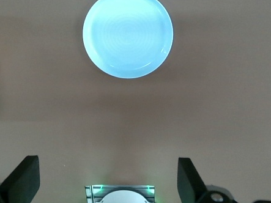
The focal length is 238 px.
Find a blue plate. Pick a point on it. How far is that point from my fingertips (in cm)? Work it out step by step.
Where the fingertips would meet: at (110, 163), depth ≈ 16.4 cm
Blue plate: at (128, 34), depth ≈ 49.7 cm
Forward = object depth - fingertip depth = 49.7 - 16.4 = 33.3 cm
Right of the fingertips ≈ 1.6 cm
Down from the fingertips ≈ -15.0 cm
Straight-line distance = √(forward² + right² + down²) = √(33.3² + 1.6² + (-15.0)²) = 36.6 cm
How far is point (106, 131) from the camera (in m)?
0.60
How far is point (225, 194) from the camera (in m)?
0.11
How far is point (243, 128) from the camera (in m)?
0.58
